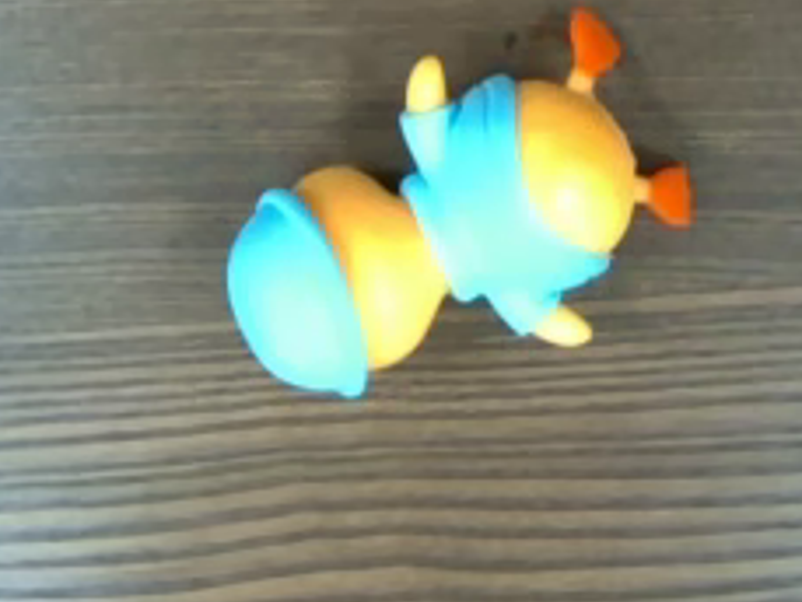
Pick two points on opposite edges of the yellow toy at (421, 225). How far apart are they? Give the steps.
Actual span: about 10.0 cm
Opposite edges: (229, 285), (630, 161)
Span in pixels = sqrt((630 - 229)^2 + (285 - 161)^2) = 420 px
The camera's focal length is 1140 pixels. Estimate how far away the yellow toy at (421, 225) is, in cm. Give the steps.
Distance from the camera = focal length * actual span / span in pixels = 1140 * 10.0 / 420 = 27.1 cm
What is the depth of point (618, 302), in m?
0.31
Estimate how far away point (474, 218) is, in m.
0.27
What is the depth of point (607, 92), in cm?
30.4
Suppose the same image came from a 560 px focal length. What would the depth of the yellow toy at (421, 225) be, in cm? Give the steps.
Distance from the camera = focal length * actual span / span in pixels = 560 * 10.0 / 420 = 13.3 cm
